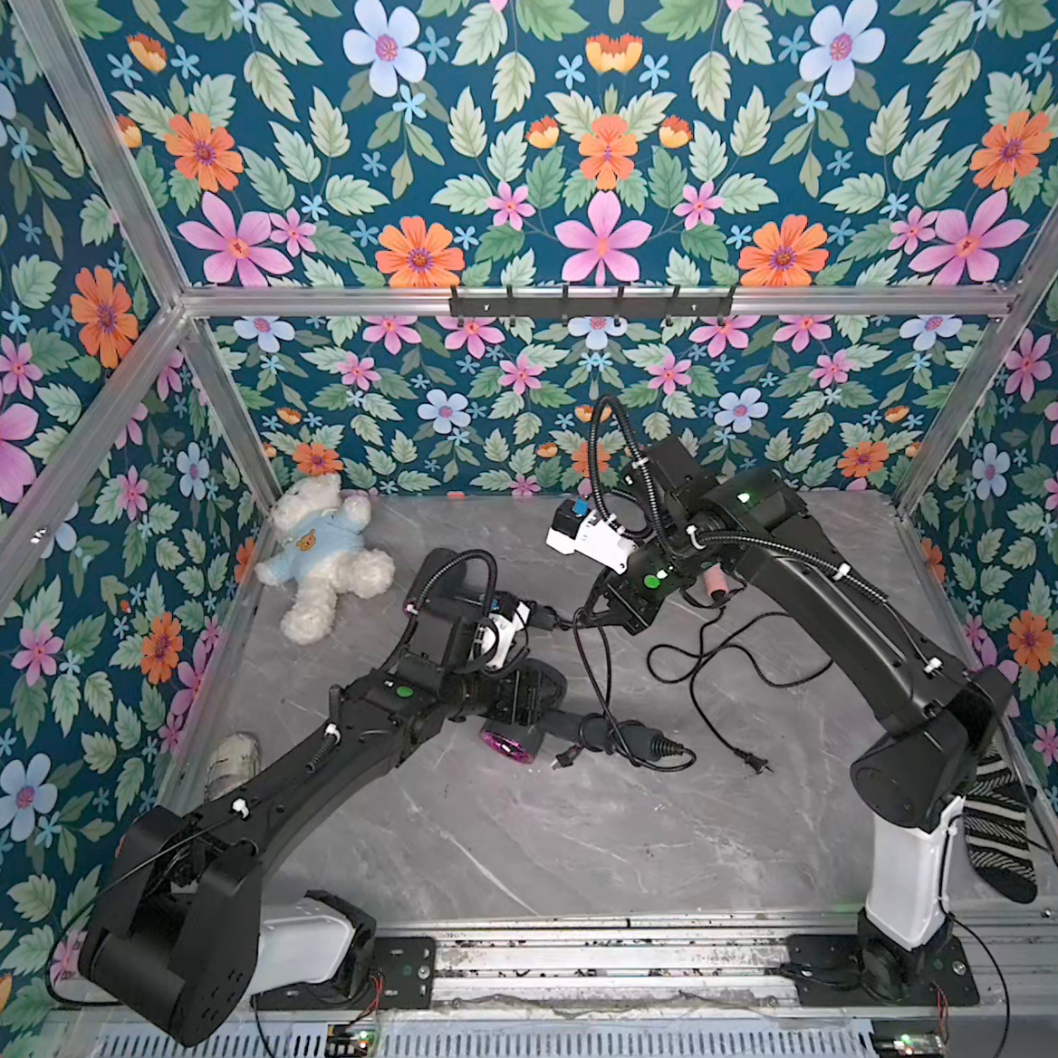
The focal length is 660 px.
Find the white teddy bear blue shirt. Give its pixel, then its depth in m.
(324, 551), 1.052 m
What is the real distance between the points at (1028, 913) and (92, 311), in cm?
134.0
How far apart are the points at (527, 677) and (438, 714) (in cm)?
13.4
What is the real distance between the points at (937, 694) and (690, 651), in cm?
54.4
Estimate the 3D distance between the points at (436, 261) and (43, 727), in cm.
74.4
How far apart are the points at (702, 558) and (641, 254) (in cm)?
54.5
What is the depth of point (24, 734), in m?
0.71
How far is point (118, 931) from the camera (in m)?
0.42
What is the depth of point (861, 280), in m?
0.94
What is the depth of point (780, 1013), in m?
0.73
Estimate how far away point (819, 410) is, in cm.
112.0
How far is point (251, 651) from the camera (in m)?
1.03
